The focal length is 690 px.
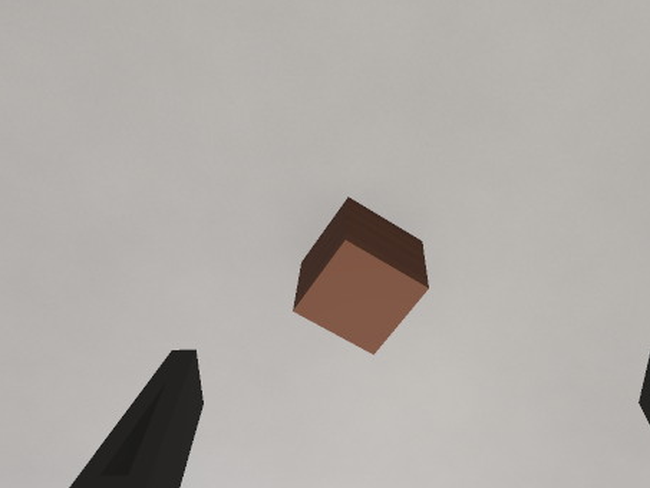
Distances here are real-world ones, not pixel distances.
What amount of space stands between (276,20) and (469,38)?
0.144 feet

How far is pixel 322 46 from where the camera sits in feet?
0.514

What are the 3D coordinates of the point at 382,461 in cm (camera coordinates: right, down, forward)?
(1.8, 6.8, 21.7)

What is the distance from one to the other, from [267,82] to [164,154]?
3.2 cm

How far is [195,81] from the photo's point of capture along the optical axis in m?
0.162

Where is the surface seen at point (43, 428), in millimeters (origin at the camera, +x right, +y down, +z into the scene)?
(-86, 56, 218)

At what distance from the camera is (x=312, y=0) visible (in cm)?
15.2

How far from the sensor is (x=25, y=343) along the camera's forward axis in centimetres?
20.2

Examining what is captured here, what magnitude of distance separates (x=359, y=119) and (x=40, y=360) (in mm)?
117

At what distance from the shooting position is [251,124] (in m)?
0.167

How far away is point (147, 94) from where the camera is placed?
165mm

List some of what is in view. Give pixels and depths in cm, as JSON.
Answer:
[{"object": "block", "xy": [362, 277], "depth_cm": 15.9}]

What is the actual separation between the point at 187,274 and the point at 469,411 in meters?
0.092

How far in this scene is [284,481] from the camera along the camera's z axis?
0.224 m

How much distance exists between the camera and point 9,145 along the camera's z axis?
173mm
